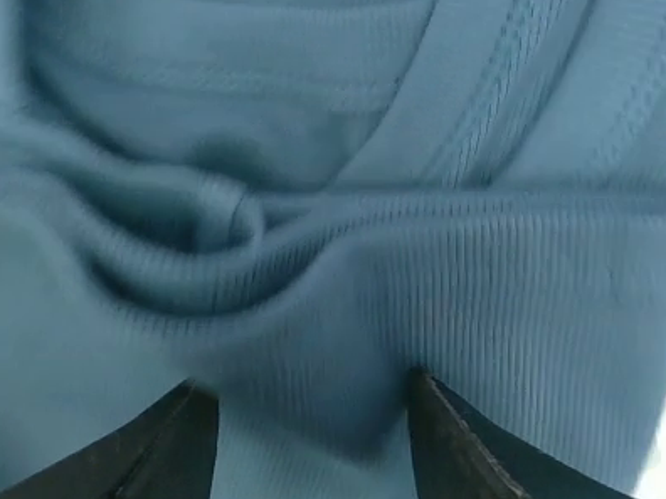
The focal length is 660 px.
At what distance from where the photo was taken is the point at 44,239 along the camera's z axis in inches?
5.46

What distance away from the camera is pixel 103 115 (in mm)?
145

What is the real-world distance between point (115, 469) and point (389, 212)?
0.238 feet

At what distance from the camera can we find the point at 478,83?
13.3 cm

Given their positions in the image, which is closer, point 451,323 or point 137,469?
point 137,469

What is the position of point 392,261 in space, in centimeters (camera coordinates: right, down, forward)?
(1.2, 0.3, 13.3)

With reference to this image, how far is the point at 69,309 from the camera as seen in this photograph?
0.146m

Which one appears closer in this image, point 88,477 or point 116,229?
point 88,477

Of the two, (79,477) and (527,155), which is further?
(527,155)

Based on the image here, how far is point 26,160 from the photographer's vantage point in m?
0.140

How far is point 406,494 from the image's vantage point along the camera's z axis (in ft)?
0.502

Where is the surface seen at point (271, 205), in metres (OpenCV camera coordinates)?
(-0.013, -0.009, 0.139)

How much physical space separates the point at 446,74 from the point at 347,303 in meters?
0.049

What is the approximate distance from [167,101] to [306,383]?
2.67 inches

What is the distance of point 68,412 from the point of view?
0.155 m

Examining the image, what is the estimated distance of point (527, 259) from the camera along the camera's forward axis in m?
0.130

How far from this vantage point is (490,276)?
13.1 cm

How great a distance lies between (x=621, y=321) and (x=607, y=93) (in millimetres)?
46

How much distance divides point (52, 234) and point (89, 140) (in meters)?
0.022

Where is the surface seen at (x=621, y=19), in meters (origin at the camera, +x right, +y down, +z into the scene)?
(0.054, -0.043, 0.129)

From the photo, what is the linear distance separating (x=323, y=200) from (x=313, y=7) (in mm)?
41
